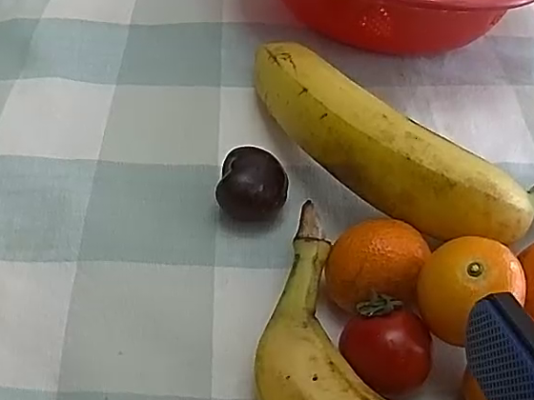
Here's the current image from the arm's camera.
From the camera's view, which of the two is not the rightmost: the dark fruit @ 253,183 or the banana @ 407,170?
The dark fruit
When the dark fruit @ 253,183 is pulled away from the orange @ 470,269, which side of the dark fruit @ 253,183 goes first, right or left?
Left
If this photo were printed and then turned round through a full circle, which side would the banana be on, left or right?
Right
